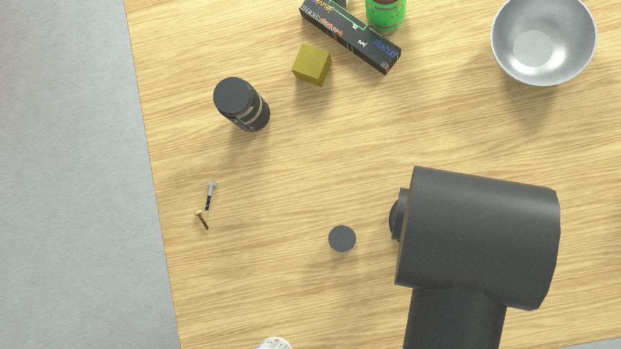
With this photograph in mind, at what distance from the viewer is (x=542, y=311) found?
859mm

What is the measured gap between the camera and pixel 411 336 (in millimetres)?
322

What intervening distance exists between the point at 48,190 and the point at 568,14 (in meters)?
1.633

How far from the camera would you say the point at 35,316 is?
5.911 feet

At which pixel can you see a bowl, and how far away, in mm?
(543, 40), 899 mm

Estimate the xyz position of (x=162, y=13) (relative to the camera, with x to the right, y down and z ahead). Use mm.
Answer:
(-266, -290, 997)

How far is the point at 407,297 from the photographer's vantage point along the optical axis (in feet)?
2.914

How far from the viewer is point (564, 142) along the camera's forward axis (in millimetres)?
882

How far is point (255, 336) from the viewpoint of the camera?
0.914 metres

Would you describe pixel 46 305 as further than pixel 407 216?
Yes

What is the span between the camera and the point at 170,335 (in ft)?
5.696

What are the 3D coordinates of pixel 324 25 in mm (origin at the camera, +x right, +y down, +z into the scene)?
(22, -247, 917)

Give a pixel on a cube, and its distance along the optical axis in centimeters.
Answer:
[312, 65], 90.0 centimeters

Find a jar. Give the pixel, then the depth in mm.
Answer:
[241,104], 818 mm

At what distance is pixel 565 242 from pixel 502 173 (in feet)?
0.467

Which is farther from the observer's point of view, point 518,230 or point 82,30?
point 82,30

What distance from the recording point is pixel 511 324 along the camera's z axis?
863mm

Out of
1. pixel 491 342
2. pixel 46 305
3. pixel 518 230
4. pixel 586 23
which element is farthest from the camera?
pixel 46 305

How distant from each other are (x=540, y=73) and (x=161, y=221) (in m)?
0.675

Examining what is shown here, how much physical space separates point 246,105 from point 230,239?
24.6cm

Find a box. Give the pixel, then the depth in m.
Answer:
(351, 33), 0.909 m
